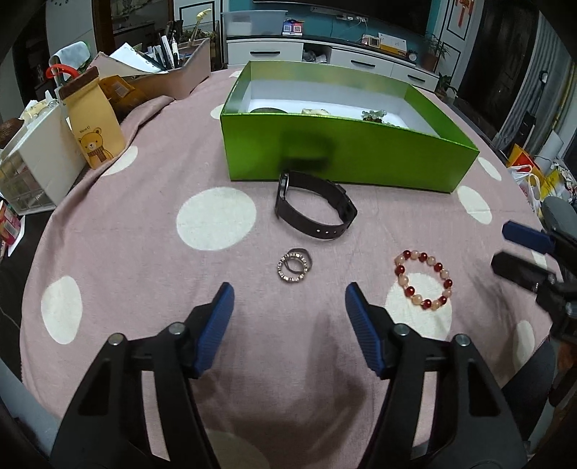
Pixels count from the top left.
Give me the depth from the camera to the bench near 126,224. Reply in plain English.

The bench near 126,224 lies at roughly 0.173 m from the camera.

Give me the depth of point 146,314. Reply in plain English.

Point 146,314 lies at roughly 0.131 m from the camera.

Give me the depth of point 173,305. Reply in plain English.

Point 173,305 lies at roughly 0.139 m from the camera.

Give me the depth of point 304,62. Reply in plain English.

Point 304,62 lies at roughly 0.269 m from the camera.

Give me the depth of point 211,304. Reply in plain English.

Point 211,304 lies at roughly 0.094 m from the camera.

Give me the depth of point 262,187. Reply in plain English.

Point 262,187 lies at roughly 0.210 m from the camera.

